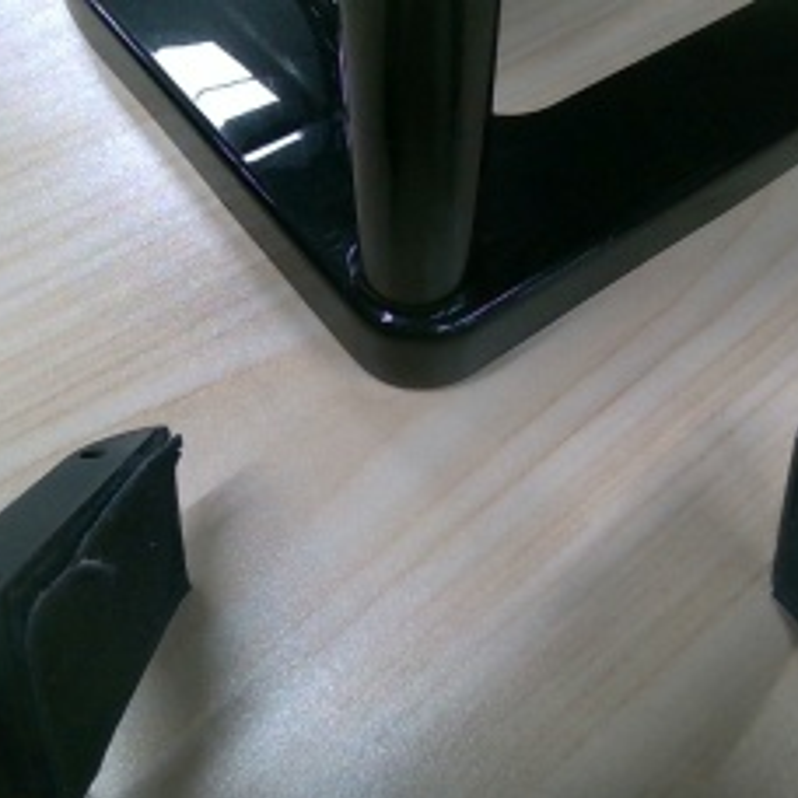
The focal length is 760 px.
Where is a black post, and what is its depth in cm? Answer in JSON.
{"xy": [418, 43], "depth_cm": 7.3}
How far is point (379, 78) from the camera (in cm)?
7.8
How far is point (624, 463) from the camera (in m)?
0.110
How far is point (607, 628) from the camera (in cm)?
9.9
